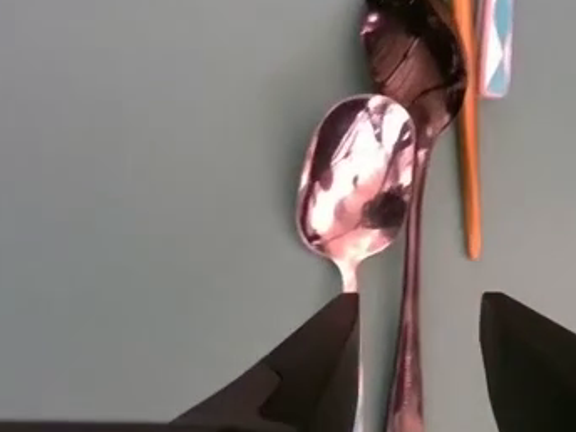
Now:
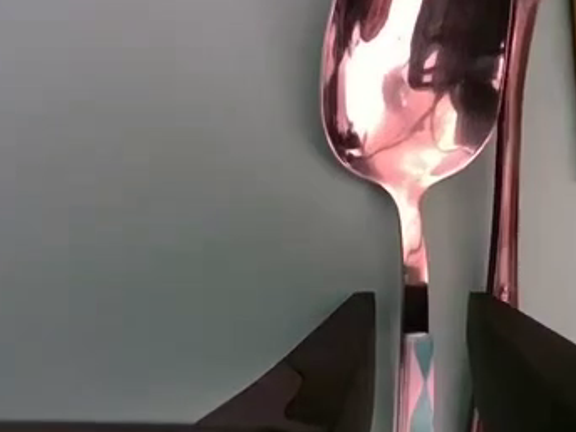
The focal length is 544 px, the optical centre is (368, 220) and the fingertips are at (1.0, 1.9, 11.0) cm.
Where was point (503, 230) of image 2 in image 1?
[409, 287]
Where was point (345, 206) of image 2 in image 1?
[306, 274]
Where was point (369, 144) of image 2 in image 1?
[325, 236]
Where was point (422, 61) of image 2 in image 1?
[356, 190]
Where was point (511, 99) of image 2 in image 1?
[413, 209]
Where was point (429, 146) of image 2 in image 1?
[363, 236]
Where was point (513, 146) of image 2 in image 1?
[414, 238]
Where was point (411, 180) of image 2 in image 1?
[350, 256]
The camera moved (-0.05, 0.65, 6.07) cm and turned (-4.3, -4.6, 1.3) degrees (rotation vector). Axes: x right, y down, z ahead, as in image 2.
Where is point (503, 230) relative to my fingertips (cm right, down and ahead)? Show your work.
Match in image 1: (409, 287)
Lens distortion: small
Without the rotation = (409, 287) rotated by (4.3, 4.6, -1.3) degrees = (454, 245)
Shift in x = 454 - 503 = -49 px
Pixels from centre = 454 - 368 = 86 px
Depth = (focal length × move right - pixels from centre × move ahead) / shift = (544 × (-0.05) - 86 × 6.07) / (-49) = (-27.2 - 522.02) / (-49) = -549.22 / (-49) = 11.2 cm
Right of the camera = (x - centre x) × depth / focal length = (503 - 368) × 11.2 / 544 = 2.8 cm
Down from the camera = (y - centre y) × depth / focal length = (230 - 220) × 11.2 / 544 = 0.2 cm
From the fingertips = (right, down, depth) - fingertips = (2.8, 0.2, 11.2) - (1.0, 1.9, 11.0) = (1.8, -1.7, 0.2) cm
Between the fingers? maybe
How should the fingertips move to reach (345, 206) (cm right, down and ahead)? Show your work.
Match in image 1: (306, 274)
Lens distortion: small
Without the rotation = (306, 274) rotated by (4.3, 4.6, -1.3) degrees = (351, 234)
Shift in y = 234 - 206 = 28 px
Pixels from centre = 234 - 220 = 14 px
Depth = (focal length × move down - pixels from centre × move ahead) / shift = (544 × 0.65 - 14 × 6.07) / 28 = (353.6 - 84.98) / 28 = 268.62 / 28 = 9.6 cm
Right of the camera = (x - centre x) × depth / focal length = (345 - 368) × 9.6 / 544 = -0.4 cm
Down from the camera = (y - centre y) × depth / focal length = (206 - 220) × 9.6 / 544 = -0.2 cm
From the fingertips = (right, down, depth) - fingertips = (-0.4, -0.2, 9.6) - (1.0, 1.9, 11.0) = (-1.4, -2.1, -1.4) cm
Between the fingers? no
